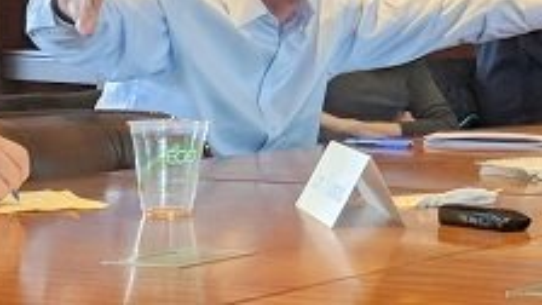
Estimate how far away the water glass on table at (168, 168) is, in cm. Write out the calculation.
Opposite edges: (169, 117), (168, 218)
Actual size parallel to the image plane ≈ 11.1 cm
Apparent size = √((169 − 168)² + (218 − 117)²) = 101 px
Focal length ≈ 1830 px
Distance = focal length × actual size ÷ apparent size = 1830 × 11.1 ÷ 101 = 201.1 cm
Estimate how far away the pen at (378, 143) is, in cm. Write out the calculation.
Opposite edges: (345, 142), (413, 142)
Actual size parallel to the image plane ≈ 11.8 cm
Apparent size = 413 − 345 = 68 px
Distance = focal length × actual size ÷ apparent size = 1830 × 11.8 ÷ 68 = 317.6 cm
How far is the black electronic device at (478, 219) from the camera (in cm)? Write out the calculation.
Opposite edges: (437, 212), (531, 223)
Actual size parallel to the image plane ≈ 10.0 cm
Apparent size = √((531 − 437)² + (223 − 212)²) = 95 px
Distance = focal length × actual size ÷ apparent size = 1830 × 10.0 ÷ 95 = 192.6 cm
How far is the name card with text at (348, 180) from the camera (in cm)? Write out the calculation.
Opposite edges: (295, 206), (397, 207)
Actual size parallel to the image plane ≈ 11.1 cm
Apparent size = √((397 − 295)² + (207 − 206)²) = 102 px
Distance = focal length × actual size ÷ apparent size = 1830 × 11.1 ÷ 102 = 199.1 cm
